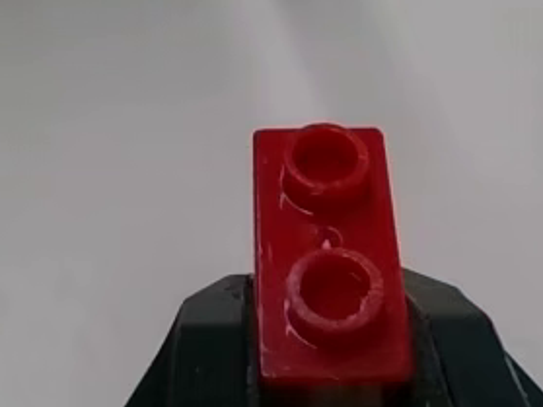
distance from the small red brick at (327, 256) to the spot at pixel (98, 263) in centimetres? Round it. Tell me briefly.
5 cm or so.
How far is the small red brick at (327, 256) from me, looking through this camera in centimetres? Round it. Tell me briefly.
The depth is 8 cm.
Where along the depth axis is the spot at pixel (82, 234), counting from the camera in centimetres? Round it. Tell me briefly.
Roughly 12 cm.
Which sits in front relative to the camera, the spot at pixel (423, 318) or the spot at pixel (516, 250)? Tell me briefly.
The spot at pixel (423, 318).
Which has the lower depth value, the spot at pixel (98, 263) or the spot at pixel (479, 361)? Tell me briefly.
That would be the spot at pixel (479, 361).
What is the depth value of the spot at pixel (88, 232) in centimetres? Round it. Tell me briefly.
12 cm.
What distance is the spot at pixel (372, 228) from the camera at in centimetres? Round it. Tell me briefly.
Its depth is about 8 cm.
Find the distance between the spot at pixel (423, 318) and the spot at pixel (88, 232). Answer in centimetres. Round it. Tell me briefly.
Roughly 6 cm.
